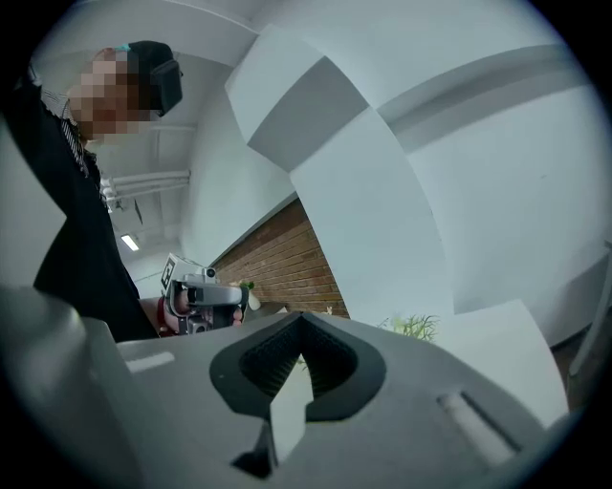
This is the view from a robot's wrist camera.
Query: Could you check which is nearer to the camera, the point at (x=222, y=319) or the brick wall located at (x=286, y=264)?
Result: The point at (x=222, y=319).
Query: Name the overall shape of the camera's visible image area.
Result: Roughly circular, with dark corners
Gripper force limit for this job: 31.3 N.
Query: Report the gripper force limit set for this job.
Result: The gripper force limit is 31.3 N.
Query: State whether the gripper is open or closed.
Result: The gripper looks nearly closed, with only a narrow gap showing between its dark jaws.
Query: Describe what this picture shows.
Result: A fisheye view over a grey gripper shows a person in dark clothes and a cap holding a grey device in a white room with a patch of brown brick and some green leaves.
Query: When you look at this picture and think about how far things are from the camera, which would you say is nearer, the point at (x=338, y=241) or the point at (x=239, y=138)?
Result: the point at (x=338, y=241)
Query: I'm trying to figure out how much farther back the point at (x=201, y=133) is than the point at (x=280, y=146). Any idea? Roughly is fine.
Result: 78 centimetres farther.
